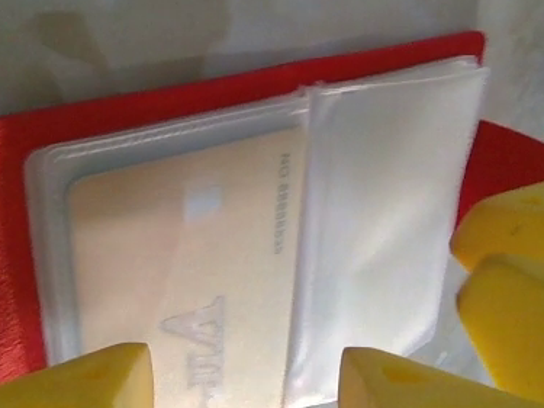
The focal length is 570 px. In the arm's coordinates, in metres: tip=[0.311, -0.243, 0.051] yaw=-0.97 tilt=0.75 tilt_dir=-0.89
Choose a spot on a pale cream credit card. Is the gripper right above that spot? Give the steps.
Pale cream credit card: at (208, 278)
Going straight down, the gripper lands at: (152, 300)
Offset right in the image ≈ 0.014 m
Offset up in the image ≈ 0.000 m
Image right, in the arm's axes = (cos(yaw), sin(yaw)) = (cos(-0.97), sin(-0.97)) = (0.565, -0.825)
Image up, in the arm's axes = (-sin(yaw), cos(yaw)) = (0.825, 0.565)
Move = offset right × image right + offset up × image up = 0.014 × (0.565, -0.825) + 0.000 × (0.825, 0.565) = (0.008, -0.012) m
New position = tip + move = (0.311, -0.243) + (0.008, -0.012) = (0.319, -0.255) m
Length of the move = √(0.008² + (-0.012)²) = 0.014 m
Lined up (within 0.02 m)? 0.014 < 0.02, so yes
